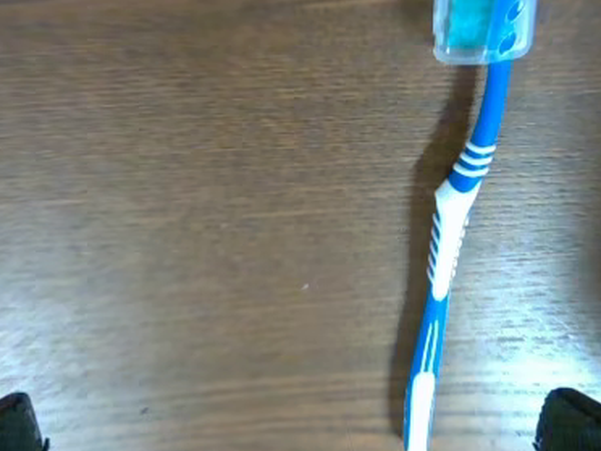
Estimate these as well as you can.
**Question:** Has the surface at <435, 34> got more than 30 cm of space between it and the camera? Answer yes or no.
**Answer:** no

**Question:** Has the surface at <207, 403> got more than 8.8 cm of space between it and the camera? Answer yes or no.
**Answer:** yes

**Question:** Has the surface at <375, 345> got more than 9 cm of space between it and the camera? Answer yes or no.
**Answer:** yes

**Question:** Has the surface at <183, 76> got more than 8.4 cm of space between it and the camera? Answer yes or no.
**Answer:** yes

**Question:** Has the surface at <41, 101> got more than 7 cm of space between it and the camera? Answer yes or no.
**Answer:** yes

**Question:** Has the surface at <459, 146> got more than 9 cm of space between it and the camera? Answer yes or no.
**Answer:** yes

